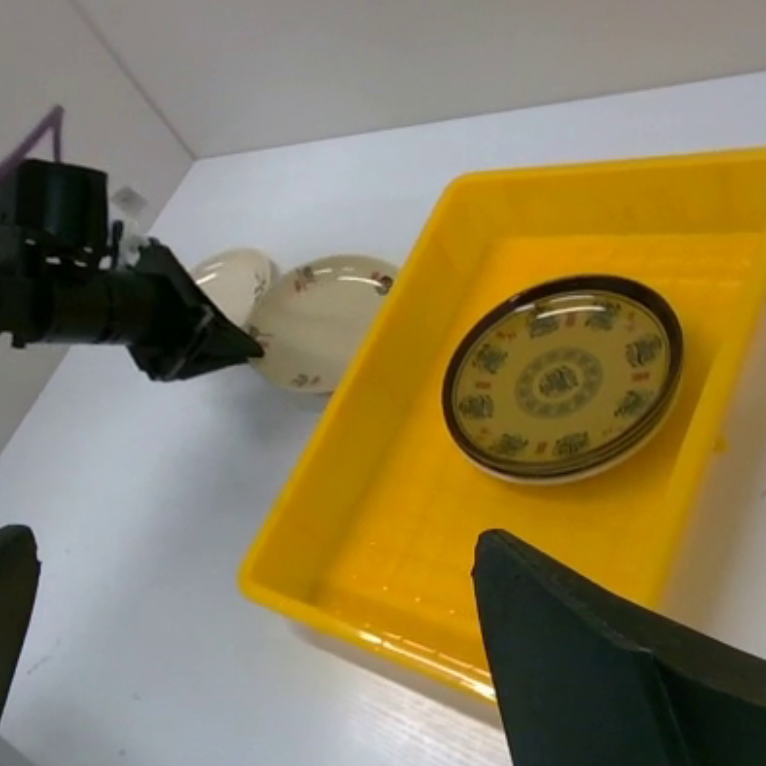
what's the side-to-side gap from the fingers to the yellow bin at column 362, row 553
2.4 inches right
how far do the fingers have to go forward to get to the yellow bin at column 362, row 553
8.1 inches
